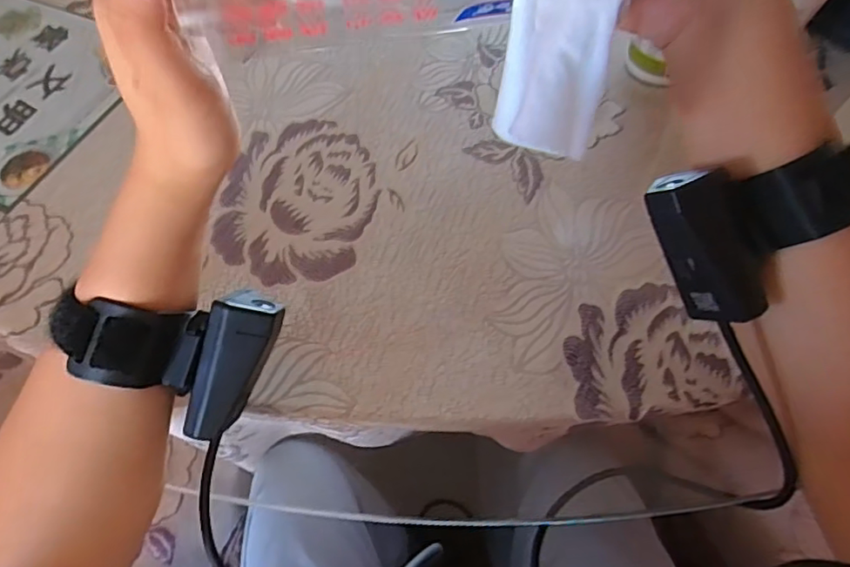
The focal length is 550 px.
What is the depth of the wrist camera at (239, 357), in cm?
27.0
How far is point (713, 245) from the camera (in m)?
0.243
